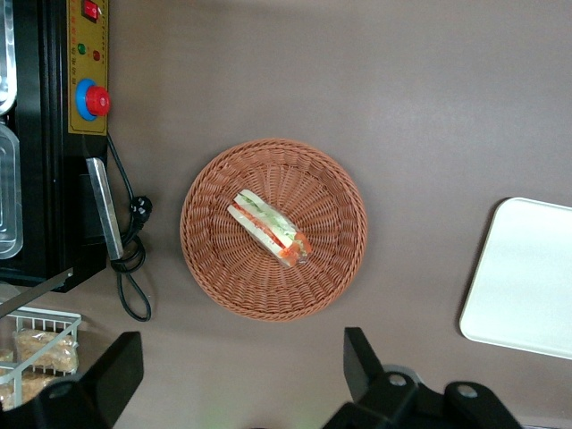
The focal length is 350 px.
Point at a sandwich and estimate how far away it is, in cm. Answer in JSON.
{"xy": [269, 228], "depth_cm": 49.8}
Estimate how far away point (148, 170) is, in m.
0.582
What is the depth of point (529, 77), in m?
0.541
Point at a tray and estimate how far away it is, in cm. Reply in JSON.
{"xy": [527, 278], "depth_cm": 60.0}
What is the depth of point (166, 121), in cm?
56.6
